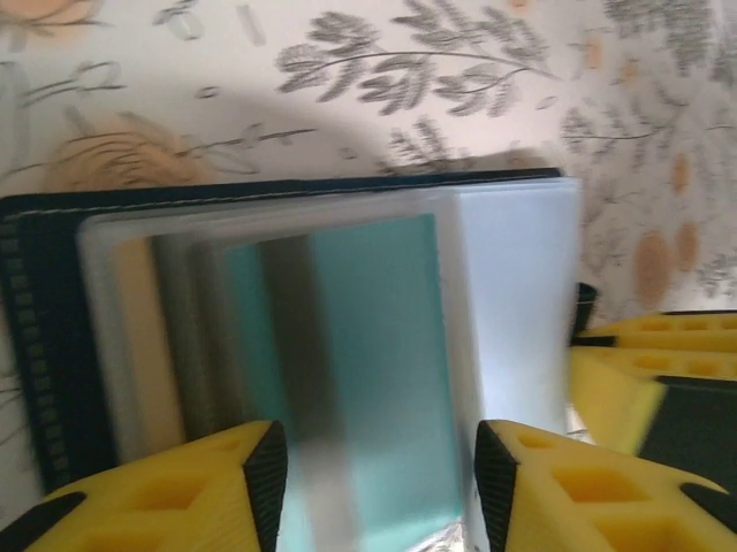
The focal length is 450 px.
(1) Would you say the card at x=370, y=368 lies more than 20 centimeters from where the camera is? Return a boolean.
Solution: false
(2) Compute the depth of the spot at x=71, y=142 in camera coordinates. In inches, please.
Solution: 3.2 inches
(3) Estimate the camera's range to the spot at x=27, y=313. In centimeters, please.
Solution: 7.7 centimeters
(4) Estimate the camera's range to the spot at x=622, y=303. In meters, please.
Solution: 0.199 meters
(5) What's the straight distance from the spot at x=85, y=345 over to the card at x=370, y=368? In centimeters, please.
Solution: 5.9 centimeters
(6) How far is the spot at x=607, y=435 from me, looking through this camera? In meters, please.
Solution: 0.136 meters
